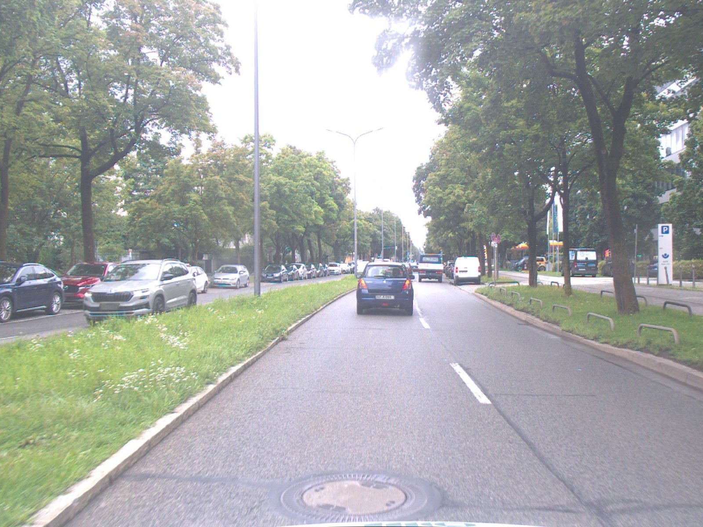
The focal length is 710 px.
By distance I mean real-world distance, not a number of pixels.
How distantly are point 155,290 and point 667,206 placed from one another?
134ft

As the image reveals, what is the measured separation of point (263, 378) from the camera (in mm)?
9140

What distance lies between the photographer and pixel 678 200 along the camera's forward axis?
4682 centimetres

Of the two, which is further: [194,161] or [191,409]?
[194,161]

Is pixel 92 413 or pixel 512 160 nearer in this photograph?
pixel 92 413

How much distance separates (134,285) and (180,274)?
4.41 ft

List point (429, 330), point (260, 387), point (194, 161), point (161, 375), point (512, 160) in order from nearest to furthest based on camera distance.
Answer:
1. point (161, 375)
2. point (260, 387)
3. point (429, 330)
4. point (512, 160)
5. point (194, 161)

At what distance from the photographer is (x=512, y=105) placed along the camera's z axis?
2406 centimetres

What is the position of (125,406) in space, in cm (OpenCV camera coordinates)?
(-203, 123, 650)

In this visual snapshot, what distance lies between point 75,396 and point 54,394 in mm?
551

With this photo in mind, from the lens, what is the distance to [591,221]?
247 ft

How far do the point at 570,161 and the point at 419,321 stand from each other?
11.6 m

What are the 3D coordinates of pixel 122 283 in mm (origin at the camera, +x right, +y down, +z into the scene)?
(-5891, 475, 18590)

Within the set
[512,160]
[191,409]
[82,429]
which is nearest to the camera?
[82,429]

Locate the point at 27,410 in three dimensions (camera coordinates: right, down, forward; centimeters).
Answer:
(-290, 126, 651)

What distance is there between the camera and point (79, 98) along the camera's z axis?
30.5 metres

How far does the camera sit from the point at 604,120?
20.5m

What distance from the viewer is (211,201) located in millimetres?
49739

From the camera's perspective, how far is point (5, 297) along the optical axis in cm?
2105

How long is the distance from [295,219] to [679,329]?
62.5 m

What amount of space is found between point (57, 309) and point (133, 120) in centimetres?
966

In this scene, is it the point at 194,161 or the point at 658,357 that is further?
the point at 194,161

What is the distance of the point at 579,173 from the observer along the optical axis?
26.5 metres
